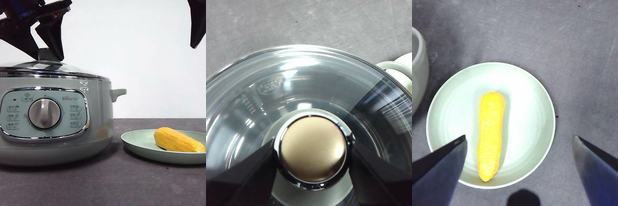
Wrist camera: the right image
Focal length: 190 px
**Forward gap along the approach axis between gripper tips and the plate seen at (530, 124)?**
17cm

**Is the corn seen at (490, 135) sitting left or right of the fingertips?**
Left

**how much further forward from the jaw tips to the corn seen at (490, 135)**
13cm

